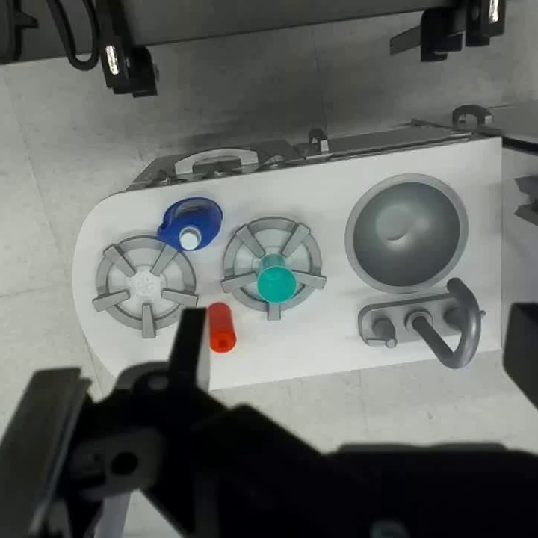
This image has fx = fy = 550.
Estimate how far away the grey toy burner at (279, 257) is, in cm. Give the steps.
Physical span: about 13.2 cm
Opposite edges: (231, 293), (312, 234)
Span in the image = sqrt((312 - 231)^2 + (293 - 234)^2) = 100 px
Distance = focal length * physical span / span in the image = 550 * 13.2 / 100 = 72.6 cm
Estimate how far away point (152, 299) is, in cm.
72.8
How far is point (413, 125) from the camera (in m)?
1.088
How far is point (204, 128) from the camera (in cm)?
110.9
